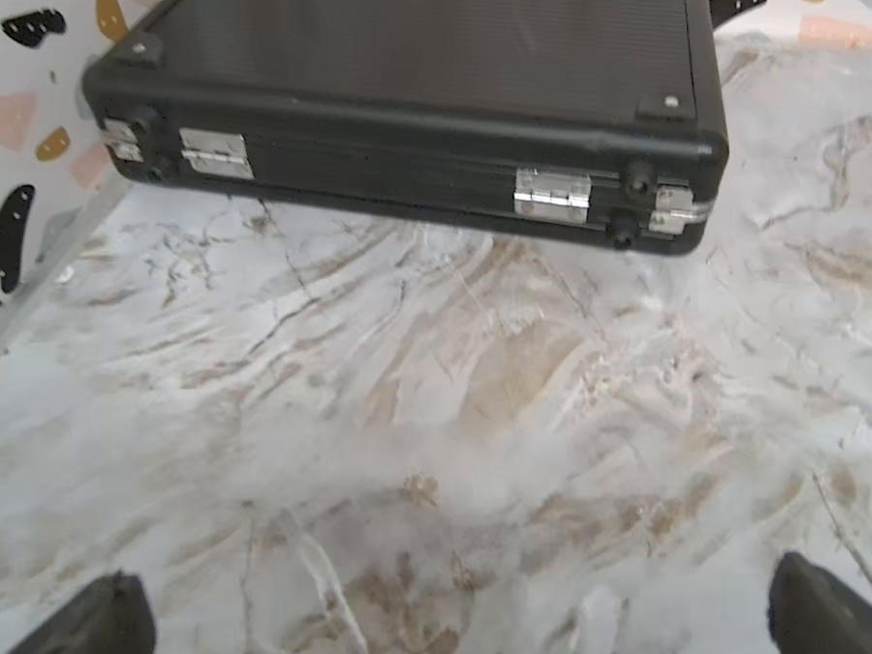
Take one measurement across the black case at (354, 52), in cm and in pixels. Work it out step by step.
Physical size ≈ 28.4 cm
Edges: (138, 23), (721, 102)
Size in pixels = √((721 - 138)² + (102 - 23)²) = 588 px
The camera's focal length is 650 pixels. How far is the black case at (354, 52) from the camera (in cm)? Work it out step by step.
Depth = focal length × physical size / size in pixels = 650 × 28.4 / 588 = 31.4 cm
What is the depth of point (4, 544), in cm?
21.8
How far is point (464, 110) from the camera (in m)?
0.274
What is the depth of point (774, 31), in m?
0.469
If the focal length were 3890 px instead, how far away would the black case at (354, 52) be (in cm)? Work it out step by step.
Depth = focal length × physical size / size in pixels = 3890 × 28.4 / 588 = 187.9 cm
